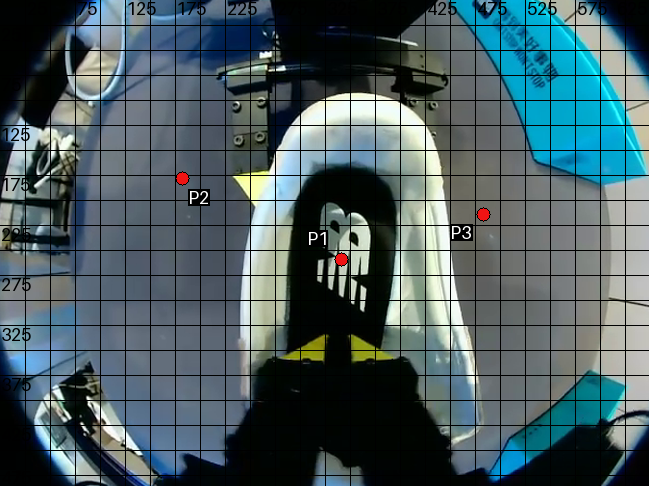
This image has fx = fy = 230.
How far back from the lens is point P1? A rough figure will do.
roughly 12 cm
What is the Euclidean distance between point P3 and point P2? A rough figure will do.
roughly 27 cm
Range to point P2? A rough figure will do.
roughly 17 cm
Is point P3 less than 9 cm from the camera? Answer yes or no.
no
